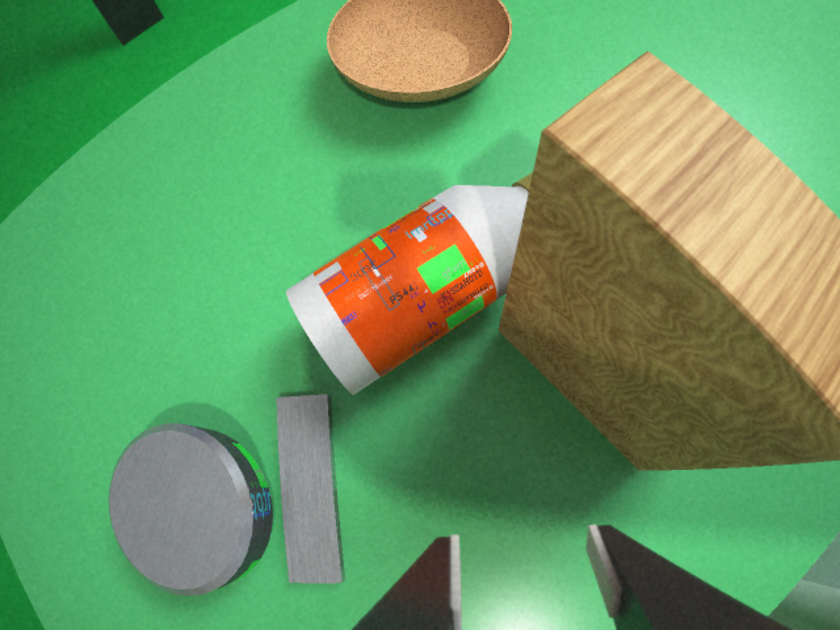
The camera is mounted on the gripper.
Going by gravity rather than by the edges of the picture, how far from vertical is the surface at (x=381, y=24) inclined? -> Approx. 52°.
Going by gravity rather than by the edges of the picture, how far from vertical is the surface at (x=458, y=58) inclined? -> Approx. 90°.
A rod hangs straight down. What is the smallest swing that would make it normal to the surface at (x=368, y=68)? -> Approx. 32°.
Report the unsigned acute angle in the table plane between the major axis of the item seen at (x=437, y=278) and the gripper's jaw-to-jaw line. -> Approx. 32°.
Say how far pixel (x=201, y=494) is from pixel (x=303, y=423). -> Approx. 2.5 in.
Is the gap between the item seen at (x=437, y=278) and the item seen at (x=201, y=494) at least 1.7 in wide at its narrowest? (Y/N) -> Y.
